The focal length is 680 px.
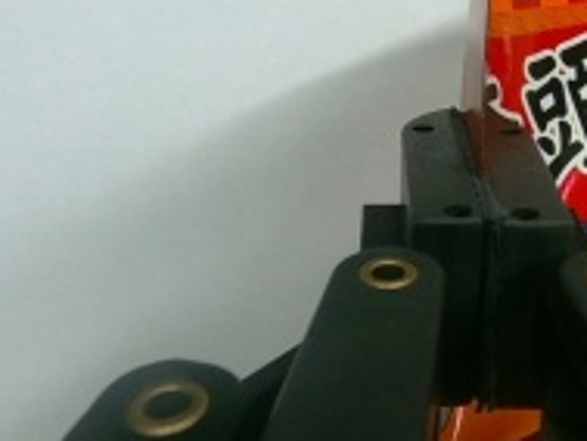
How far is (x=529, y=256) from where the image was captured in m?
0.082

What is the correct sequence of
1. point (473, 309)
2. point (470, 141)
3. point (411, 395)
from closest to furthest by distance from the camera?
point (411, 395)
point (473, 309)
point (470, 141)

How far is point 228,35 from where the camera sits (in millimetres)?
157

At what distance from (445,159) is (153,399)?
59mm

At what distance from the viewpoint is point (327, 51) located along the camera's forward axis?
0.510 feet

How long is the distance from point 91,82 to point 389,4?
0.230ft

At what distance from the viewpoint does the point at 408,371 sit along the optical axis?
0.063m

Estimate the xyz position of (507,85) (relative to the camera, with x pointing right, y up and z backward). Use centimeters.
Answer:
(4.3, 2.7, -13.1)

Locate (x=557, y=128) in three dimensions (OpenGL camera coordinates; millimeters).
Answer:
(53, 18, -128)

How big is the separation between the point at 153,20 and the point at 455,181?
0.092 metres

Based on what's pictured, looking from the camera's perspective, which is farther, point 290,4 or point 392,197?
point 290,4

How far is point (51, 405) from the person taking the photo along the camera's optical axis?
0.398ft

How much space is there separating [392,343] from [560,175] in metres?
0.072

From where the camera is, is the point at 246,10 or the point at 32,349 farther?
the point at 246,10

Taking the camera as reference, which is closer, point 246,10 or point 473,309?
point 473,309

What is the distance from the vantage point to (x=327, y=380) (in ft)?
0.205

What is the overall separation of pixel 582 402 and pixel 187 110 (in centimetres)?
10.3

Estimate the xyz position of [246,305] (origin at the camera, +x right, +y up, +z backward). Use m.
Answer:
(-0.008, -0.016, -0.128)

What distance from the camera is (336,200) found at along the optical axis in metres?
0.138

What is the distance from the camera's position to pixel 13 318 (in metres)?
0.128

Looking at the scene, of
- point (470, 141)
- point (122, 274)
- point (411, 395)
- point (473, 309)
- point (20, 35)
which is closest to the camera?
point (411, 395)

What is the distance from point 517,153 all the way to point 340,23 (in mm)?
70

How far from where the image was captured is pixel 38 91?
5.90 inches
